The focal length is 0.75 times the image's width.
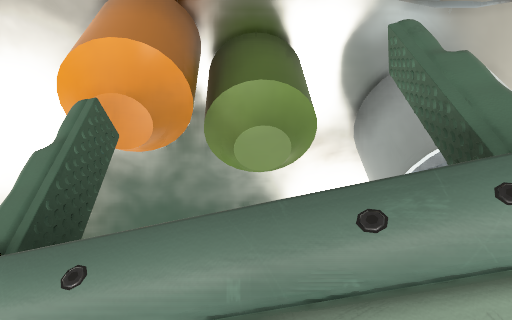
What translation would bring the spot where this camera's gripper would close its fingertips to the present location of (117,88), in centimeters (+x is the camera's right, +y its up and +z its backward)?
(-5.7, 0.3, -2.5)

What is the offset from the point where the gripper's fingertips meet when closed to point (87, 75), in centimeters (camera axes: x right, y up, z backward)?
(-7.3, 1.0, -3.0)

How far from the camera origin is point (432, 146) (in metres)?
0.212

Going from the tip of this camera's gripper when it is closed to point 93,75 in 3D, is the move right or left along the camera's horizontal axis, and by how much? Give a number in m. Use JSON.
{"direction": "left", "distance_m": 0.069}

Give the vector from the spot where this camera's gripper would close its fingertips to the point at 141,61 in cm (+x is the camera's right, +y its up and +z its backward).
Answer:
(-4.8, 1.7, -3.1)

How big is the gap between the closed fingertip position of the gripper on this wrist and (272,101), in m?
0.058

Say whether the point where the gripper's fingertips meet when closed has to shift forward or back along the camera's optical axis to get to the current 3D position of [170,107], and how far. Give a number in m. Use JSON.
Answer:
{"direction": "forward", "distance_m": 0.044}

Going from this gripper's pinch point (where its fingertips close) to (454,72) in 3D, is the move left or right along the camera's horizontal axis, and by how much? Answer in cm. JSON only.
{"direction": "right", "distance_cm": 5.9}

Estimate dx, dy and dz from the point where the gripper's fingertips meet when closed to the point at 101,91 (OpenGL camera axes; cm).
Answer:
(-6.4, 0.2, -2.5)

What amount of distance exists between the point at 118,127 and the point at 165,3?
86mm

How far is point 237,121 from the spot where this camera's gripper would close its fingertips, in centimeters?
5.8

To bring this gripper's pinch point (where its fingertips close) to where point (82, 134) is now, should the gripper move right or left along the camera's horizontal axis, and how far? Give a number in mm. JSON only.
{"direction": "left", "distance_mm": 55}

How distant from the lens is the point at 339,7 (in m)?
0.244

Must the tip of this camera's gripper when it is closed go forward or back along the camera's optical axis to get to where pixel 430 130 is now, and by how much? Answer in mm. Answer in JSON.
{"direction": "back", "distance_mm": 36}

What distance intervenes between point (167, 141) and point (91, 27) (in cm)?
6.9

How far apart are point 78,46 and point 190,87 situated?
0.054 metres

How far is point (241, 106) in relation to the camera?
20.7cm

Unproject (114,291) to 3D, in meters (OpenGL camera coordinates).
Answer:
(-0.023, -0.021, -0.062)

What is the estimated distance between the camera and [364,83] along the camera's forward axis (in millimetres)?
280

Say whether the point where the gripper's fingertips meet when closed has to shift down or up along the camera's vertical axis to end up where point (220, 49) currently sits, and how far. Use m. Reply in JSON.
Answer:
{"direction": "up", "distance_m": 0.044}
